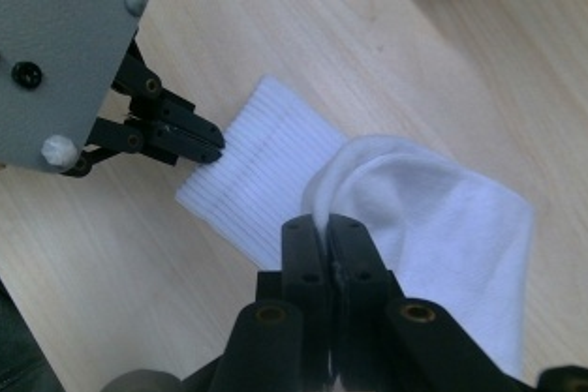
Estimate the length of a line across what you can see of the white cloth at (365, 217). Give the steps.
True size ≈ 15.1 cm
Edge pixels: (226, 154), (523, 290)
Size in pixels = sqrt((523 - 226)^2 + (290 - 154)^2) = 327 px
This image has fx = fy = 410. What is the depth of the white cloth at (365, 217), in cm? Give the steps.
Depth = focal length * true size / size in pixels = 410 * 15.1 / 327 = 18.9 cm
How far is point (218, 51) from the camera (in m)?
0.208
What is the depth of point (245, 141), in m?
0.195
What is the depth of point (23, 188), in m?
0.221
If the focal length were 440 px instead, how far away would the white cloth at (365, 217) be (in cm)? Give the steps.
Depth = focal length * true size / size in pixels = 440 * 15.1 / 327 = 20.3 cm
